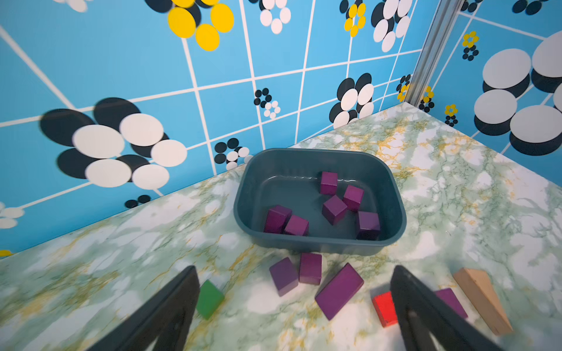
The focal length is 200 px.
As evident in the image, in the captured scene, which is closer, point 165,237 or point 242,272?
point 242,272

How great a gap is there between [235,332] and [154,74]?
0.339 meters

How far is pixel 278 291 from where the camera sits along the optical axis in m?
0.247

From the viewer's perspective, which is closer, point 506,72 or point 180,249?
point 180,249

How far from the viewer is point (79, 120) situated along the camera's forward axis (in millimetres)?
268

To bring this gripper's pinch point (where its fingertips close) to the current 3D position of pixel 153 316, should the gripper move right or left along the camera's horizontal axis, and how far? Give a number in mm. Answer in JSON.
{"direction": "left", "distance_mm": 47}

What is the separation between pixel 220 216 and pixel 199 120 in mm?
164

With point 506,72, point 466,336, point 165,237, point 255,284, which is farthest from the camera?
point 506,72

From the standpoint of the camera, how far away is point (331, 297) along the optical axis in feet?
0.844

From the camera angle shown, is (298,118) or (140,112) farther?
(298,118)

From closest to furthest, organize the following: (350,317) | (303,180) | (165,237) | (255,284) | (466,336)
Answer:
(466,336) < (350,317) < (255,284) < (165,237) < (303,180)

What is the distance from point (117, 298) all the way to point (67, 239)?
152mm

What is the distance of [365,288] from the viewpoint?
0.890 feet

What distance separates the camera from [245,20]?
297 mm

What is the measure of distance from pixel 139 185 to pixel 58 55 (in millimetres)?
205

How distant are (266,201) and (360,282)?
7.51 inches

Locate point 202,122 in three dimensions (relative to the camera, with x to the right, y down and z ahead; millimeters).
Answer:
(-158, -71, 354)

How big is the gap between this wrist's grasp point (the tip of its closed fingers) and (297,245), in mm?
188

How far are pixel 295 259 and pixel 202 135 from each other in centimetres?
26.3

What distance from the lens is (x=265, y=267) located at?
29.0cm

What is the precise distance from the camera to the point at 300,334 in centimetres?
23.9

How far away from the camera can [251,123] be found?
1.337ft

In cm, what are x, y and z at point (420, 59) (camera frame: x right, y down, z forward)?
(37.4, -28.5, 56.9)

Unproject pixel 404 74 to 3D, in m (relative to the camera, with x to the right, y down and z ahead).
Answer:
(0.331, -0.247, 0.575)

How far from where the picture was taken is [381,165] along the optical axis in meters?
0.339

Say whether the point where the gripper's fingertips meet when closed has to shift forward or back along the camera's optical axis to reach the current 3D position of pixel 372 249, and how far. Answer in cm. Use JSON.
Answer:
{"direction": "forward", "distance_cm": 17.2}

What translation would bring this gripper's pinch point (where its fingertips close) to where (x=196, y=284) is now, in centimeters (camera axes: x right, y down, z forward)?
(-4.6, 0.4, 0.1)
